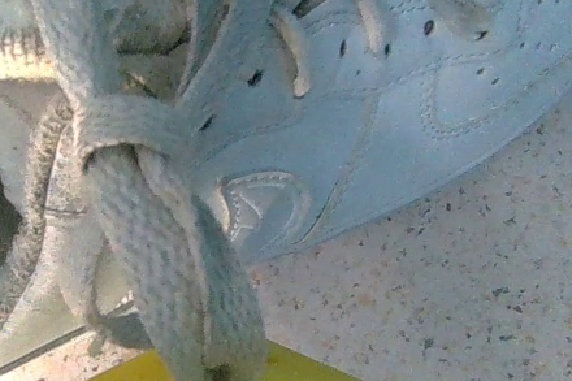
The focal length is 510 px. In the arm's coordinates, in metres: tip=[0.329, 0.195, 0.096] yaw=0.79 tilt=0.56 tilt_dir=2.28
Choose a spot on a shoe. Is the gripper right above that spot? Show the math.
Shoe: at (389, 26)
Going straight down, the gripper lands at: (207, 291)
Offset right in the image ≈ 0.038 m
Offset up in the image ≈ 0.066 m
Image right, in the arm's axes = (cos(yaw), sin(yaw)) = (cos(0.79), sin(0.79)) = (0.704, 0.710)
Image up, in the arm's axes = (-sin(yaw), cos(yaw)) = (-0.710, 0.704)
Move = offset right · image right + offset up · image up = 0.038 · (0.704, 0.710) + 0.066 · (-0.710, 0.704) = (-0.020, 0.073) m
Goal = tip + move = (0.329, 0.195) + (-0.020, 0.073) = (0.309, 0.268) m
Distance to move = √((-0.020)² + 0.073²) = 0.076 m
Lined up (within 0.02 m)? 0.076 ≥ 0.02, so no
